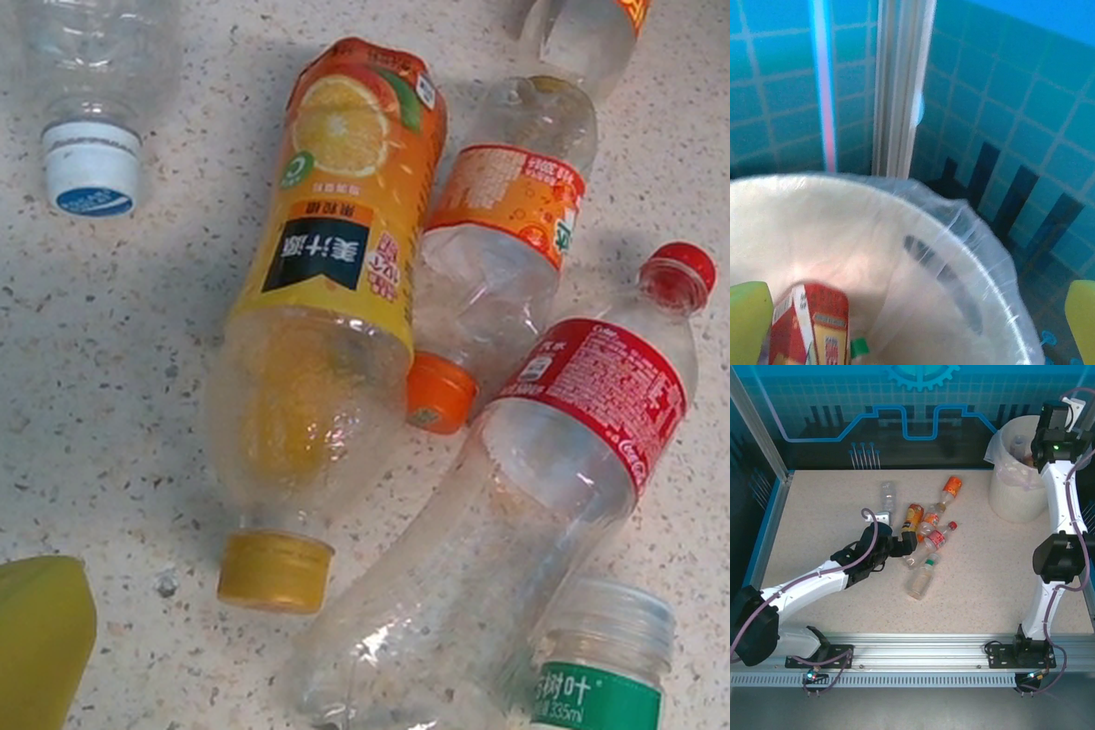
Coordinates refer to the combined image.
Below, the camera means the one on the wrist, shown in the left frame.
### How far apart are the fingertips and the orange-juice bottle at [325, 300]? [mm] Leave out the unit.
136

### left or right of the gripper, the red-labelled bottle at [578, 418]?
right

### Which side of the fingers is the crumpled bottle at [496, 240] on, and how far over? [mm] Leave out the unit. Use signs: + is right.
17

